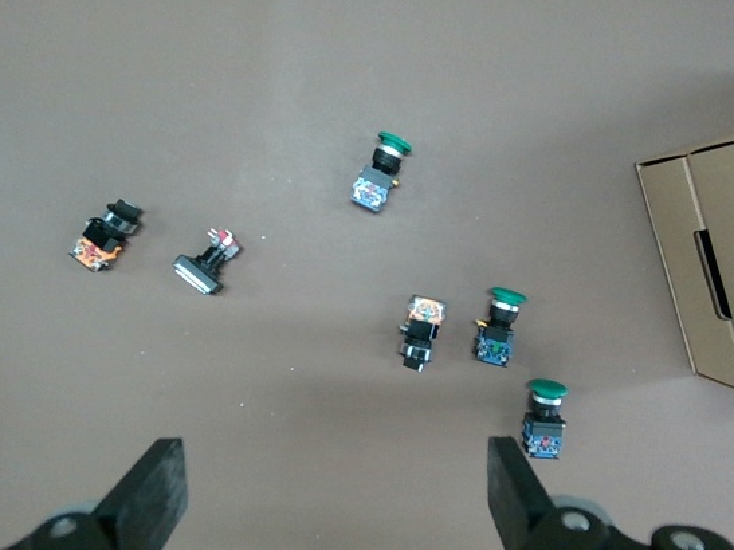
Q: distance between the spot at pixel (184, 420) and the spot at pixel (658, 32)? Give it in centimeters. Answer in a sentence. A straight line from the spot at pixel (184, 420) to the spot at pixel (658, 32) would be 66.0 cm long.
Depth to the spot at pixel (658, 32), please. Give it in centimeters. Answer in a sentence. In camera coordinates, the spot at pixel (658, 32) has a depth of 54.4 cm.
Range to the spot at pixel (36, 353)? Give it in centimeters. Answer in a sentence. The spot at pixel (36, 353) lies at roughly 56.1 cm from the camera.
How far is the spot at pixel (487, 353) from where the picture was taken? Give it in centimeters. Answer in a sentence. From the viewpoint of this photo, the spot at pixel (487, 353) is 54.2 cm away.
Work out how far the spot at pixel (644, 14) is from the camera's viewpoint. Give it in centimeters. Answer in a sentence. The z-distance from the camera to the spot at pixel (644, 14) is 54.3 cm.
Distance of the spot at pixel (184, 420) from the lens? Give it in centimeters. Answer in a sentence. The camera's distance to the spot at pixel (184, 420) comes out to 56.7 cm.
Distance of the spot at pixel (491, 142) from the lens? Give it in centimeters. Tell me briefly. The spot at pixel (491, 142) sits 55.1 cm from the camera.
